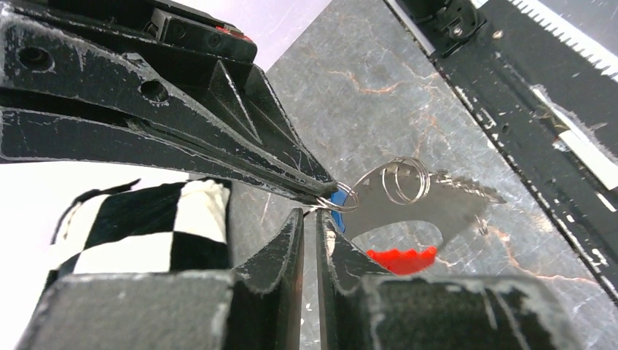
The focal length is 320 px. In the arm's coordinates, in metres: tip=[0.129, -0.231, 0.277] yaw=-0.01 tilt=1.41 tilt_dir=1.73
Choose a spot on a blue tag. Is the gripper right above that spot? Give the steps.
Blue tag: at (337, 198)
Spot straight below the gripper: (499, 274)
Error right in the image ≈ 0.013 m (measured in the arm's xy plane; from this camera angle, the point appears left of the landing spot)
Error up in the image ≈ 0.006 m
Image right, in the arm's axes = (cos(yaw), sin(yaw)) = (cos(-0.01), sin(-0.01)) = (1.000, -0.010)
Image up, in the arm's axes = (-sin(yaw), cos(yaw)) = (0.010, 1.000)
Move = error right × image right + error up × image up = 0.013 × (1.000, -0.010) + 0.006 × (0.010, 1.000) = (0.013, 0.006) m
Goal = tip + move = (0.129, -0.231) + (0.013, 0.006) = (0.142, -0.225) m
Distance to move = √(0.013² + 0.006²) = 0.014 m
Lined up (within 0.02 m)? 0.014 < 0.02, so yes
